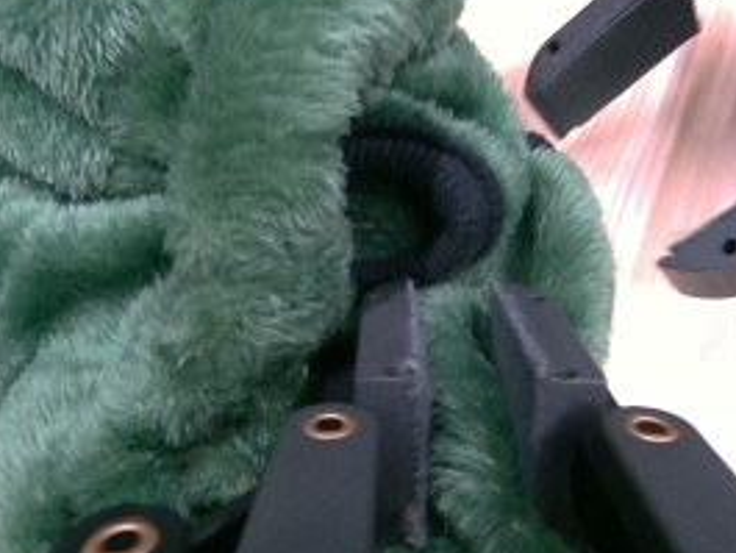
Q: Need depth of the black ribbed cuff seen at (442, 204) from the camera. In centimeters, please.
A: Approx. 9.7 cm
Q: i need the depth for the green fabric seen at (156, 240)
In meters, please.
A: Approx. 0.082 m
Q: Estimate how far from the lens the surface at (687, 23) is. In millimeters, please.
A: Approx. 138 mm
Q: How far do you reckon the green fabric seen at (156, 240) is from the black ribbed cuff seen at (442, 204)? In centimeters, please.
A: Approx. 4.3 cm
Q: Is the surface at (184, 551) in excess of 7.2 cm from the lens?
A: No
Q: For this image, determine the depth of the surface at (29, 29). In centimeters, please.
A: Approx. 9.2 cm
